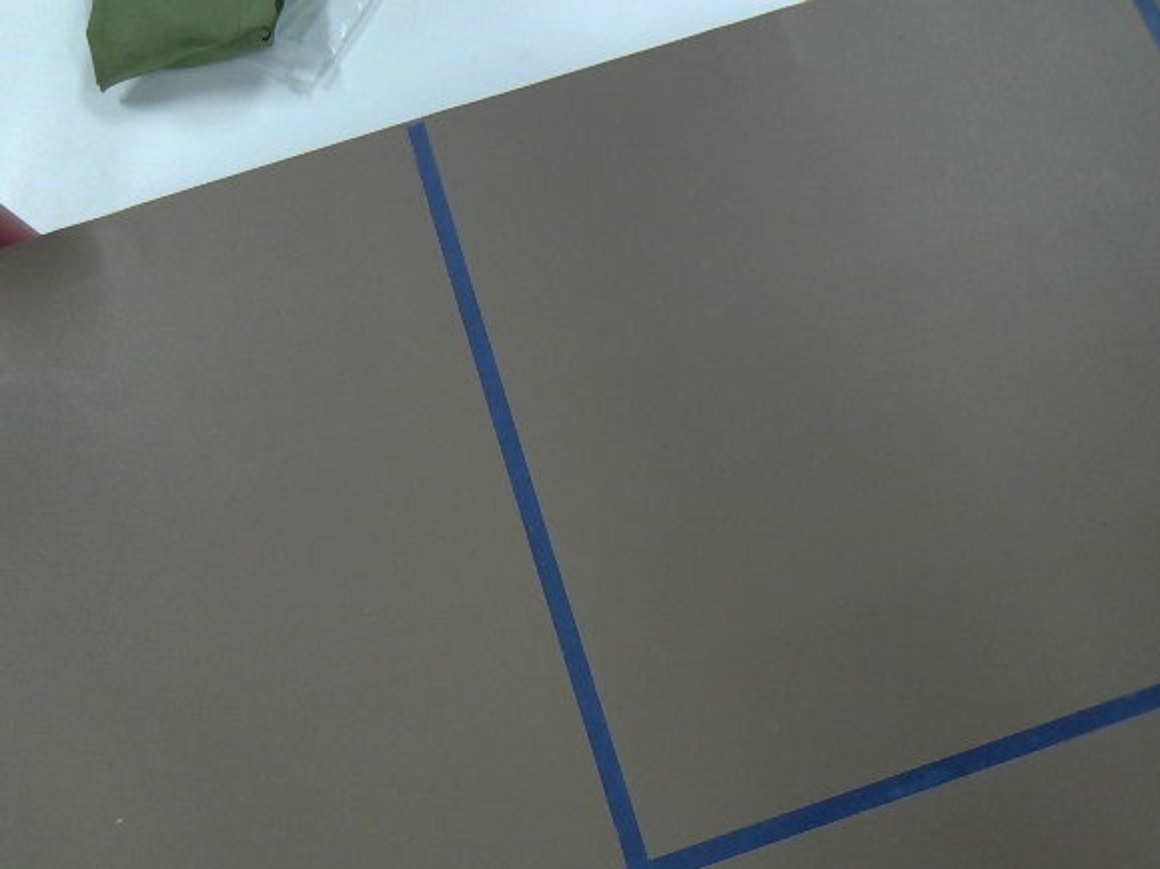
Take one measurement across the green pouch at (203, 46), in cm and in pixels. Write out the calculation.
Physical size ≈ 11.3 cm
Edges: (89, 46), (271, 46)
Size in pixels = 271 − 89 = 182 px
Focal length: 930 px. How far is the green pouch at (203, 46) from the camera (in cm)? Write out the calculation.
Depth = focal length × physical size / size in pixels = 930 × 11.3 / 182 = 57.7 cm
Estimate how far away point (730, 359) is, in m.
0.466
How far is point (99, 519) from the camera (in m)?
0.455
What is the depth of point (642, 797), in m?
0.418
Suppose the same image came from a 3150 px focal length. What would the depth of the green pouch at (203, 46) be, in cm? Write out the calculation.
Depth = focal length × physical size / size in pixels = 3150 × 11.3 / 182 = 195.6 cm
